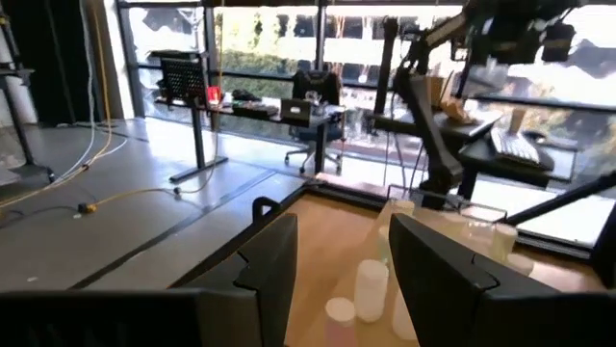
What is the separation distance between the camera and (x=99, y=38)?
4.085 metres

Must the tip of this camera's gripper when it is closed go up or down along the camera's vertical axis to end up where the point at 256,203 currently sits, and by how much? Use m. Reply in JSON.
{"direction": "down", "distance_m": 0.054}

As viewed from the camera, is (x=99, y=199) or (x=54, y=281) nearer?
(x=54, y=281)

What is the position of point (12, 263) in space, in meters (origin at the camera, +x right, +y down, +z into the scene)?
(-1.776, 0.516, 1.833)

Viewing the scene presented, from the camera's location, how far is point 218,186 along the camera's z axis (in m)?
2.976

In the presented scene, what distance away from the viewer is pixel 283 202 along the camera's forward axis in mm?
849

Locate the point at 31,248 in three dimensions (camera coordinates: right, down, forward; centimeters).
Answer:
(-179.3, 45.8, 197.3)

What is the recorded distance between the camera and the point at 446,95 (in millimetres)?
1395

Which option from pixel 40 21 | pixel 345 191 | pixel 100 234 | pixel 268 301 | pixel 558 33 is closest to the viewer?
pixel 268 301

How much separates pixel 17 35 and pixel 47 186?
87.05 inches

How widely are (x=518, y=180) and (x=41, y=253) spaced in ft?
8.558

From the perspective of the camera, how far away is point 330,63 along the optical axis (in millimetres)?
3383

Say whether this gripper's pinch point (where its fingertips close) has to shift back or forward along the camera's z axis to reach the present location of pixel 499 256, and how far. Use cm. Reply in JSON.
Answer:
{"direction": "forward", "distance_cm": 34.1}

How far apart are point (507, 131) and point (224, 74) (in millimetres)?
3485

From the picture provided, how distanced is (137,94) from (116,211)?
2.932m

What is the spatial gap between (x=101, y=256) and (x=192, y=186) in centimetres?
110.8

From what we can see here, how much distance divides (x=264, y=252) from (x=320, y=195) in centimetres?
86.3

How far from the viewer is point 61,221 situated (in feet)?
7.443

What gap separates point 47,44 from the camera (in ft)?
12.390

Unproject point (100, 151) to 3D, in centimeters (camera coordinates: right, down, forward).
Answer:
(-247.0, -29.1, 362.1)

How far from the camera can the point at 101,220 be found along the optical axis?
2.311m

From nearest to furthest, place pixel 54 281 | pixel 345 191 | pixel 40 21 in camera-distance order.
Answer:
pixel 345 191 → pixel 54 281 → pixel 40 21

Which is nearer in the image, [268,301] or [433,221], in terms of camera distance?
[268,301]

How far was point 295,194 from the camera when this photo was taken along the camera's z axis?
2.972ft

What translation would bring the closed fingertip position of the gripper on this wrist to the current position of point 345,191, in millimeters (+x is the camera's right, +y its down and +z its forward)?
(95, 27, 859)

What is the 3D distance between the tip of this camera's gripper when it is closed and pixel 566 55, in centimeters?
60.2

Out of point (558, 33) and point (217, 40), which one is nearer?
point (558, 33)
